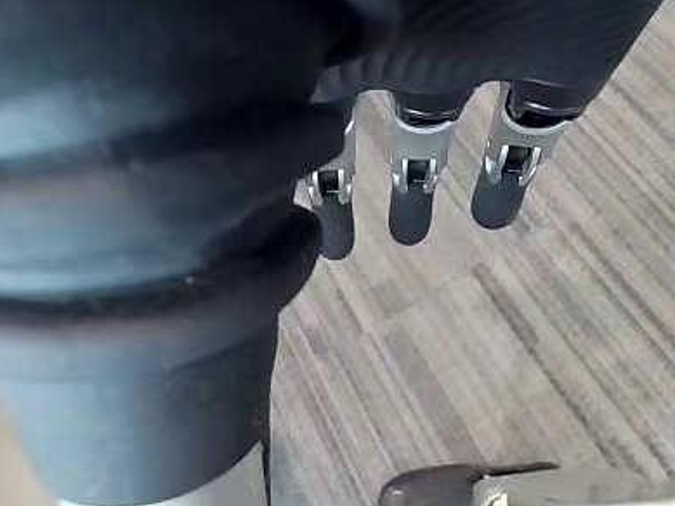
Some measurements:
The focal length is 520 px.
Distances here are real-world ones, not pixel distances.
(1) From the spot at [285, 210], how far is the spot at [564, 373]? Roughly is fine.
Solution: 52 cm
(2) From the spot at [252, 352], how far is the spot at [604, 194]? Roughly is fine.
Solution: 59 cm
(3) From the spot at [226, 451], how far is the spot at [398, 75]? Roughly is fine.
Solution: 6 cm
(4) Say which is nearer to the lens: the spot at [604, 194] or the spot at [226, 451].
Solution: the spot at [226, 451]
